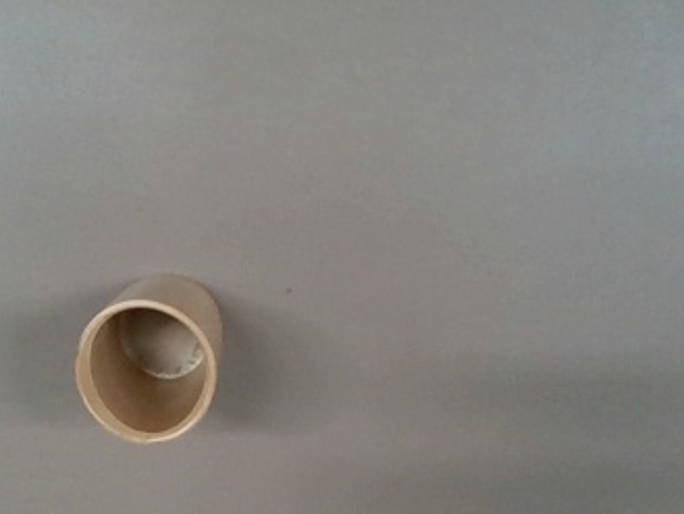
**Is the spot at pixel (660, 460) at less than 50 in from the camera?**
yes

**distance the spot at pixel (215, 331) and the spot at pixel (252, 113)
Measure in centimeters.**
I'd say 15.2 cm.

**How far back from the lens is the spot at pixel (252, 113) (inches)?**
Depth: 21.8 in.

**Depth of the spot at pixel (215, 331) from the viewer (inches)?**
20.1 in.

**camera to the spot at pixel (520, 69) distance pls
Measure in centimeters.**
57.2 cm.

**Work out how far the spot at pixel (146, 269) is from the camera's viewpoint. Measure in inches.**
Maybe 21.9 in.

